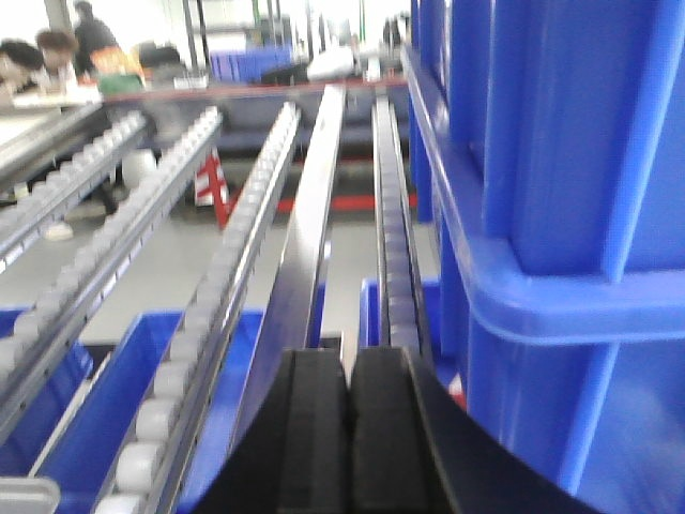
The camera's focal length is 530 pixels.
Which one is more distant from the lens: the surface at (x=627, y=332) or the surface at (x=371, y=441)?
The surface at (x=627, y=332)
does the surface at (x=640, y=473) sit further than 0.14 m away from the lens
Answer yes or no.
Yes
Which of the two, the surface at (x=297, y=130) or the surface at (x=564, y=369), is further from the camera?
The surface at (x=297, y=130)
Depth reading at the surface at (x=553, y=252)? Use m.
0.197 m
